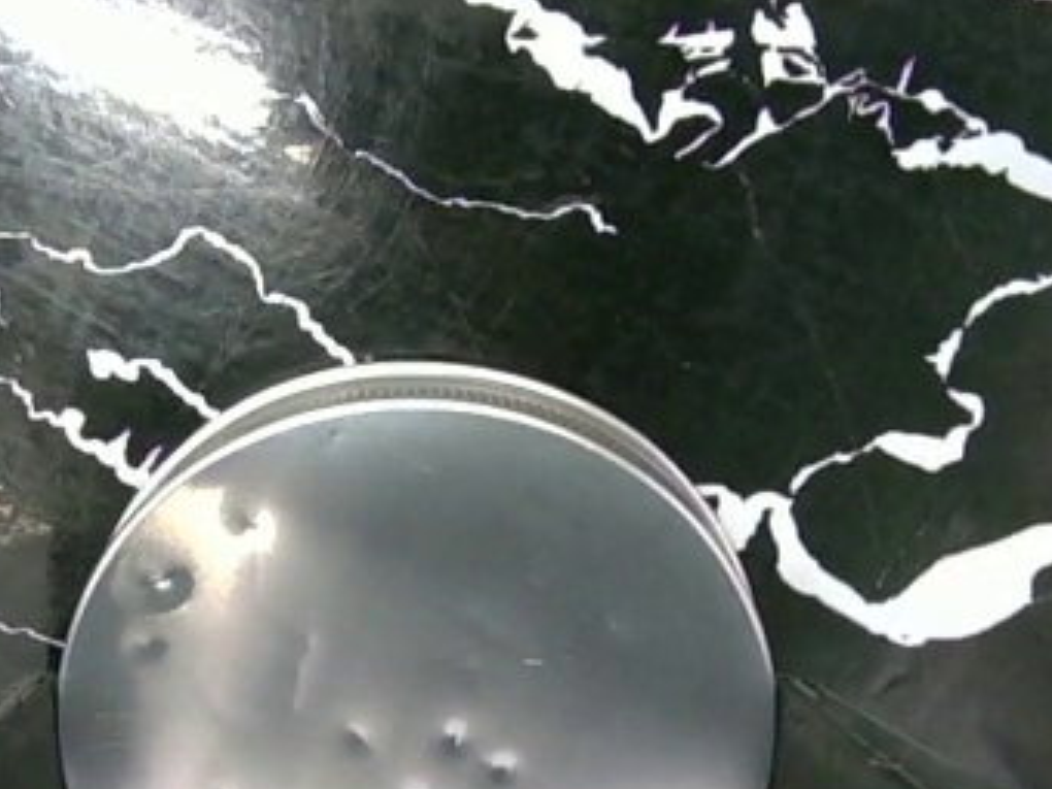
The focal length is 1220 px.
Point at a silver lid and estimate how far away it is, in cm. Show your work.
Pixel: (422, 688)
Edges: (60, 703), (771, 703)
Apparent size = 771 - 60 = 711 px
Physical size ≈ 8.1 cm
Distance = focal length × physical size / apparent size = 1220 × 8.1 / 711 = 13.9 cm
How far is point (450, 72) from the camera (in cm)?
13.0
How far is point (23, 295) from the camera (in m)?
0.136
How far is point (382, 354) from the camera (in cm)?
14.0
